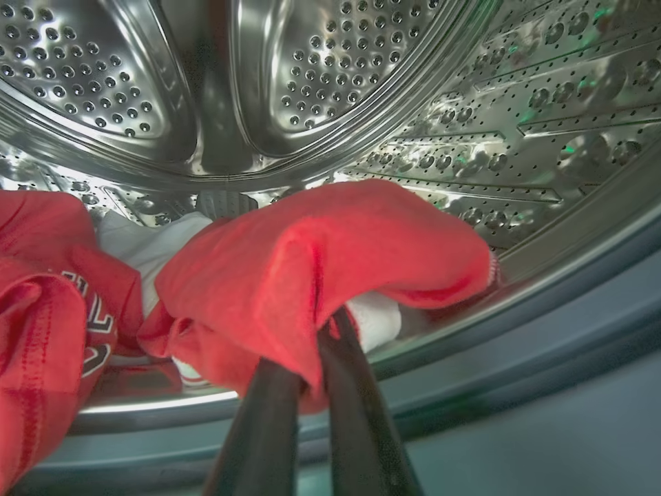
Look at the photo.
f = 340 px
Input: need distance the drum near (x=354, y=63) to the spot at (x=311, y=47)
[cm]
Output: roughly 4.3 cm
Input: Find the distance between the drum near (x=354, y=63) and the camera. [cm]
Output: The depth is 33.2 cm.
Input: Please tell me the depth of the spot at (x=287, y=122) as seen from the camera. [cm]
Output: It's about 35.9 cm away.
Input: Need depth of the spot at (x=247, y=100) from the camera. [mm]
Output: I'd say 334 mm.
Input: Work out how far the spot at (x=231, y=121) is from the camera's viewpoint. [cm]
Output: It's 34.1 cm away.
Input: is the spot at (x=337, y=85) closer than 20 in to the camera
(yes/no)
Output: yes
